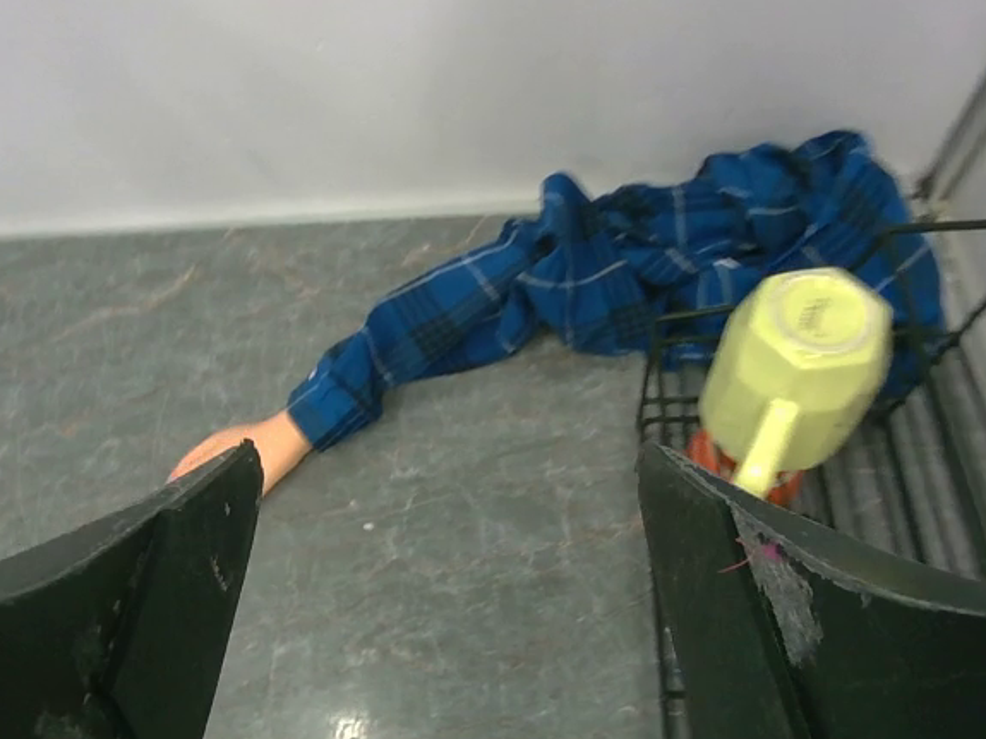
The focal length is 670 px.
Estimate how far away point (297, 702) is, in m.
0.521
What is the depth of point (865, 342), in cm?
31.4
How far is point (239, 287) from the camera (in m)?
0.743
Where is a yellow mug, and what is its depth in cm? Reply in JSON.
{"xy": [796, 376], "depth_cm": 32.2}
